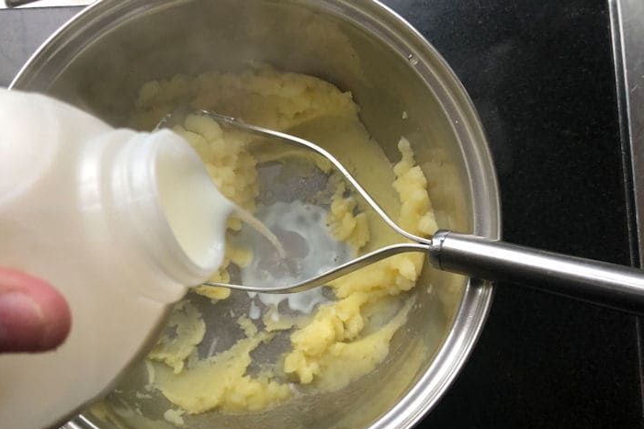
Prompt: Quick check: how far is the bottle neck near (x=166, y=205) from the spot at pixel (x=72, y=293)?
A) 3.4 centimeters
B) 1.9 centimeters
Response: A

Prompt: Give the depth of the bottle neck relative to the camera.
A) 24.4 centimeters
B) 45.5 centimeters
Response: A

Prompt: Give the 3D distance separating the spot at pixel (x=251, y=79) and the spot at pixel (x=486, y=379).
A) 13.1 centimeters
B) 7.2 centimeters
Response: A

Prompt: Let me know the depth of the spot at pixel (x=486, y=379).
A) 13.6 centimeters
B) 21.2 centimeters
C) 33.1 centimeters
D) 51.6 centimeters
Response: C

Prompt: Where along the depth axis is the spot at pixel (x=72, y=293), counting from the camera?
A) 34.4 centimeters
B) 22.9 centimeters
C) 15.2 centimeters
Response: B

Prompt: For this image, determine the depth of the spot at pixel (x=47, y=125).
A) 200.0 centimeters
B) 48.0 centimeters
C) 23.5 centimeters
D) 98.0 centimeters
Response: C

